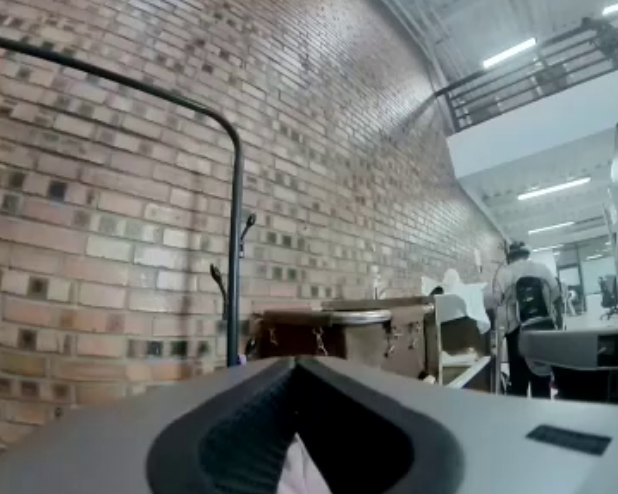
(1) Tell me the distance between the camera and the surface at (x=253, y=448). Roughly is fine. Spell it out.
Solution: Eight centimetres.
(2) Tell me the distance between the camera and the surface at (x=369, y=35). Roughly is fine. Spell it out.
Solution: Two hundred fifteen centimetres.
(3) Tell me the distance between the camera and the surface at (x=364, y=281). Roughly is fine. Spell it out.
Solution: One hundred twenty-nine centimetres.
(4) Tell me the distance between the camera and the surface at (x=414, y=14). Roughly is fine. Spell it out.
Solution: Three hundred fifty-seven centimetres.
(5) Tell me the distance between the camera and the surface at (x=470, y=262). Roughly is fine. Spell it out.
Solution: Three hundred one centimetres.
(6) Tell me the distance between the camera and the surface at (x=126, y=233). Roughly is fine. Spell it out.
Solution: Sixty centimetres.
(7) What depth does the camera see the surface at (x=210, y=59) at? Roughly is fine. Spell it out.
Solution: Eighty-five centimetres.
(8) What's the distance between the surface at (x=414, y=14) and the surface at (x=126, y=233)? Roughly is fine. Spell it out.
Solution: Five hundred seventy centimetres.
